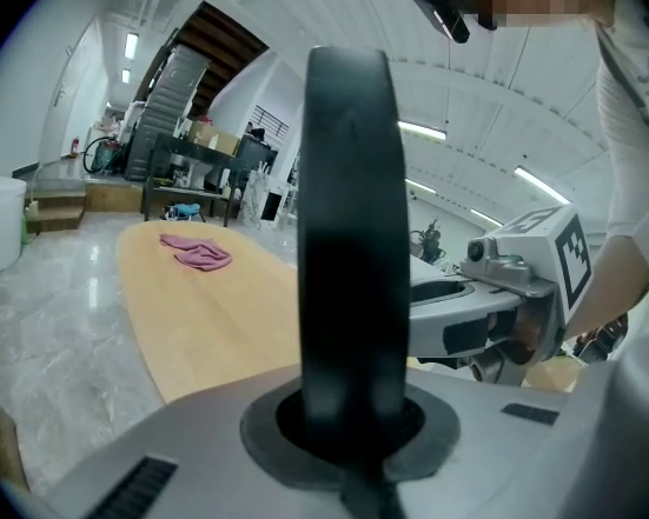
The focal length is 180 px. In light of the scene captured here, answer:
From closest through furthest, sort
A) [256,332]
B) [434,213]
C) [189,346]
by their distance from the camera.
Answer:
[189,346] → [256,332] → [434,213]

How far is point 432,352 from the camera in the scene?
8.3 cm

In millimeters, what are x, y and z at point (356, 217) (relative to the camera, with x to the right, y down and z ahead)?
(8, -11, 43)

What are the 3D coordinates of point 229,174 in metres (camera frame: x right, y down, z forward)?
(-1.438, -1.276, 2.413)

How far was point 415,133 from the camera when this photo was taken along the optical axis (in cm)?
295.1

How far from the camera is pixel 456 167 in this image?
327.9 cm

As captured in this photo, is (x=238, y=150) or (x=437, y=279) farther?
(x=238, y=150)

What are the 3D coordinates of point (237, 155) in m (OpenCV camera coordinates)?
(-1.336, -1.577, 2.402)

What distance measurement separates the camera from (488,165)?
7.983 feet

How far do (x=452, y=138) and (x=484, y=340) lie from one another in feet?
12.97

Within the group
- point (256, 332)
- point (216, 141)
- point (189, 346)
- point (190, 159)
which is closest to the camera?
point (189, 346)

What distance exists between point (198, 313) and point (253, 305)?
0.12 m

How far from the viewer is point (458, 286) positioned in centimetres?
12.4

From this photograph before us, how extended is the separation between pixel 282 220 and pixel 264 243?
127.3cm

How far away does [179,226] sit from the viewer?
58.1 centimetres

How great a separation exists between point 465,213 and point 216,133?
222.16 inches

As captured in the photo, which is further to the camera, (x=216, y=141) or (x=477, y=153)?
(x=477, y=153)

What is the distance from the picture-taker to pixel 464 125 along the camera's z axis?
1.94m

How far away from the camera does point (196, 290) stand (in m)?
0.34

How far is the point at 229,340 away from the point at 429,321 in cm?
30.2

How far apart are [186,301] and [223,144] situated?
249.2 cm

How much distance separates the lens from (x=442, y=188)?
13.862 ft

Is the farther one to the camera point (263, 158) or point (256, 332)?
point (263, 158)
